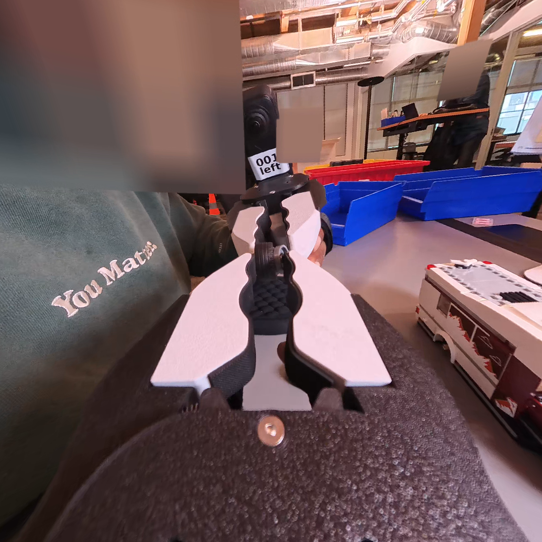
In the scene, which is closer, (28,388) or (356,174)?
(28,388)

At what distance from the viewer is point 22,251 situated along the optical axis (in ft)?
0.485

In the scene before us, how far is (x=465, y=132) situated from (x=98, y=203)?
3.995m

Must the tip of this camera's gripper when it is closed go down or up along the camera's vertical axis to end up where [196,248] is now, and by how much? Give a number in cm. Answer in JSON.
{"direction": "up", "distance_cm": 3.2}

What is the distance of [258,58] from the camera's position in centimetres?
454.4

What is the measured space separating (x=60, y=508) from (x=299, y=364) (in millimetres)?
57

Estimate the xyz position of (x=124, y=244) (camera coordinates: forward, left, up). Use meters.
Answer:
(0.223, 0.144, 0.026)

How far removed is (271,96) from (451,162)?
4.012m

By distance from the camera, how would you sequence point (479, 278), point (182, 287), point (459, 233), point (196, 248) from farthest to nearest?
1. point (459, 233)
2. point (196, 248)
3. point (182, 287)
4. point (479, 278)

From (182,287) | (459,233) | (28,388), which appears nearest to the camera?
(28,388)

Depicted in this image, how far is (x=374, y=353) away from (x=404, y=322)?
250 millimetres

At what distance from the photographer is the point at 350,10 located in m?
3.922

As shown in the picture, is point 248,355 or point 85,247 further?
point 85,247

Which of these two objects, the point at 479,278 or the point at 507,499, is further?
the point at 479,278

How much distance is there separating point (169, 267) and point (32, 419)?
179 mm

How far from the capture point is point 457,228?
547 mm

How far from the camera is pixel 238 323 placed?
82 mm

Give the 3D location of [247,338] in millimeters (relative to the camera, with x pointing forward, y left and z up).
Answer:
(76, 8, -22)

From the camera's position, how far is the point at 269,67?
16.210ft

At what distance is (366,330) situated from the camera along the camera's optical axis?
0.258ft

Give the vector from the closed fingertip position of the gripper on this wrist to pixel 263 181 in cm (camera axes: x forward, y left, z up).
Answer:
(11.5, 0.8, 9.4)

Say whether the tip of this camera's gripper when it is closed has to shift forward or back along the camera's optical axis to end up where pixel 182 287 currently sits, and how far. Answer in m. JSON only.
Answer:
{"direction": "forward", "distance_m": 0.175}

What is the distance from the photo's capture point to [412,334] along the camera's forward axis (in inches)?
10.28

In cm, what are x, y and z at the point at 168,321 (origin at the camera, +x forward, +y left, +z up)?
(8.2, 3.7, -1.8)

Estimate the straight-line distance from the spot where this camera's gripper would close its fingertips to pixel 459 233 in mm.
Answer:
576

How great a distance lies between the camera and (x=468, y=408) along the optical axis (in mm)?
184

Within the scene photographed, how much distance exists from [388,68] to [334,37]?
1.410 metres
